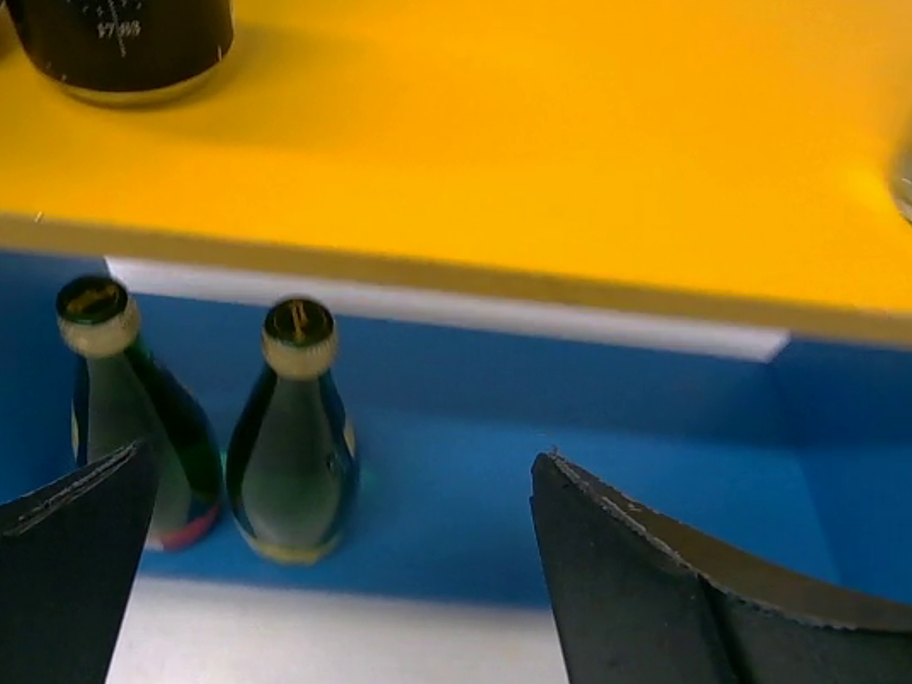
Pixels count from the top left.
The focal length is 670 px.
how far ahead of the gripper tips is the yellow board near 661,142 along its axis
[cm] 10 cm
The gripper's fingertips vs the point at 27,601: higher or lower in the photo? higher
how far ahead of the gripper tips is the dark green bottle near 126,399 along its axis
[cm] 8 cm
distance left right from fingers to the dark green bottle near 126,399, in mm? 93 mm left
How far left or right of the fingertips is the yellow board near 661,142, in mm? 91 mm right
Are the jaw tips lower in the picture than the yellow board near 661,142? yes
